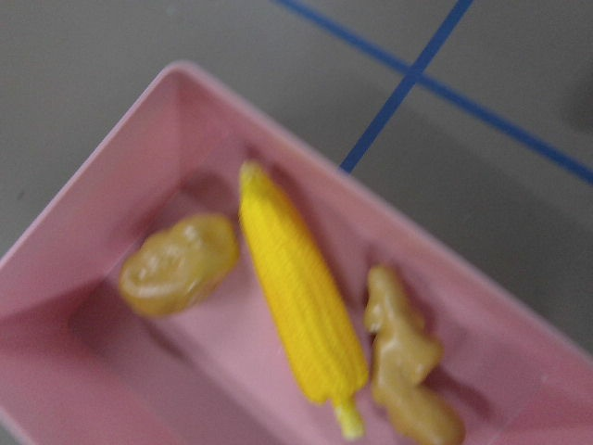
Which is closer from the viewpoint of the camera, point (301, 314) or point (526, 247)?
point (301, 314)

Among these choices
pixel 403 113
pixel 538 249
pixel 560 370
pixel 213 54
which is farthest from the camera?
pixel 213 54

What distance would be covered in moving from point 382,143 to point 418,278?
0.107 m

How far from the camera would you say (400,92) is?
0.338 m

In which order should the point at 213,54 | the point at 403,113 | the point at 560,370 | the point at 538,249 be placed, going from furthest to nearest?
the point at 213,54 → the point at 403,113 → the point at 538,249 → the point at 560,370

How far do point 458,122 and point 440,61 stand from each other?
5.1cm

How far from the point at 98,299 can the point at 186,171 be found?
0.415ft

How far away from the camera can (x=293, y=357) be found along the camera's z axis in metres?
0.289

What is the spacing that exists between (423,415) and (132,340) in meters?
0.225

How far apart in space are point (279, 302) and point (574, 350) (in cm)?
17.0

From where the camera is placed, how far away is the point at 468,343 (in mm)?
308

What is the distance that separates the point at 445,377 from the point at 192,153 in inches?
9.84

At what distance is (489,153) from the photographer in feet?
1.058

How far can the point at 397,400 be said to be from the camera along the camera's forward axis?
28.9 cm

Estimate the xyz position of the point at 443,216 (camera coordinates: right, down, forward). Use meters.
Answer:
(0.109, -0.006, 0.322)

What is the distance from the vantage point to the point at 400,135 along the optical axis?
334 mm

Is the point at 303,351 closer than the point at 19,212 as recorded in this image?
Yes

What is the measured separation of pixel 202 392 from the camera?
329 mm

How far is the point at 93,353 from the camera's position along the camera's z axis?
1.128ft

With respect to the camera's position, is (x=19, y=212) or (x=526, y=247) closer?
(x=526, y=247)

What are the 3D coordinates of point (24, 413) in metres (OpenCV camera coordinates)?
(-0.164, 0.114, 0.259)

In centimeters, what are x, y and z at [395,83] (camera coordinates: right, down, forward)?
(7.7, -11.1, 33.9)

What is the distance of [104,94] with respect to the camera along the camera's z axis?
37.4 cm
